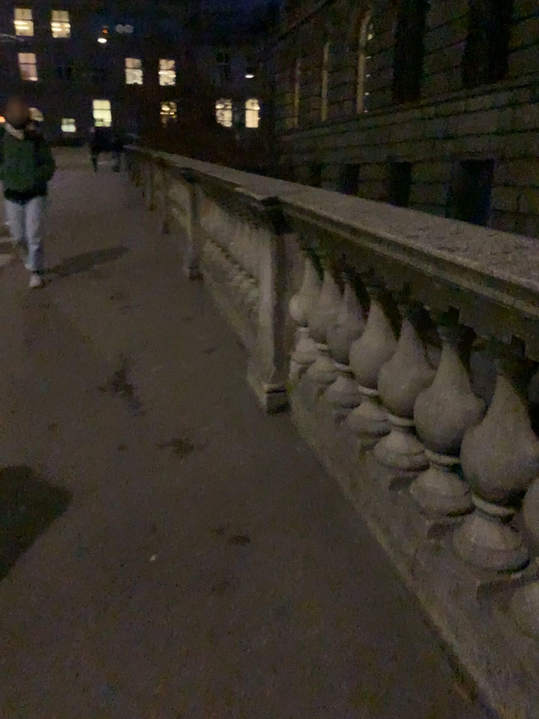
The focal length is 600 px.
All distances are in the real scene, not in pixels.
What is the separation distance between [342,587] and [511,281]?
1124mm

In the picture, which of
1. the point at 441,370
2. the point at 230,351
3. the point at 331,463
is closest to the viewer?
the point at 441,370

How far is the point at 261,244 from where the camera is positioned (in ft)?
9.50

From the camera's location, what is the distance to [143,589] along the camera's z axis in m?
1.85

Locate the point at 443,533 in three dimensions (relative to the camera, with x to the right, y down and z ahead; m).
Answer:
(0.49, 0.51, 1.69)

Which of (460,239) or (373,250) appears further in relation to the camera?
(373,250)

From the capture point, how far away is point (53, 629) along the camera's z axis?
5.63 ft

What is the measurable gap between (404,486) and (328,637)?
0.53 metres

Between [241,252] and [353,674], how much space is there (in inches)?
126

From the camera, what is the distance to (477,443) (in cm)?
146

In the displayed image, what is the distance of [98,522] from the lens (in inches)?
85.8

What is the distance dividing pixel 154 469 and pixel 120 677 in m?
1.04

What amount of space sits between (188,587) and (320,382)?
3.58ft

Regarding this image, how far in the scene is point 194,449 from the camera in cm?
269

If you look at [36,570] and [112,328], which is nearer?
[36,570]

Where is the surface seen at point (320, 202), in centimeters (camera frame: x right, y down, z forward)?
(19, -55, 221)

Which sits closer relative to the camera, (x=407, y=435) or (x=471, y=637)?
(x=471, y=637)

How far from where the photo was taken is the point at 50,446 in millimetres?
2734

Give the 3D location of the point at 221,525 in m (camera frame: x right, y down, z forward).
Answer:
(-0.17, 0.62, 2.16)

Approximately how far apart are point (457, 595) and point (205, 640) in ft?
2.27

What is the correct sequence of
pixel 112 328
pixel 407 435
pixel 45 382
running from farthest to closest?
pixel 112 328
pixel 45 382
pixel 407 435

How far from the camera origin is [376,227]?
1749mm

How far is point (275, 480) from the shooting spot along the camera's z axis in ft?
8.00
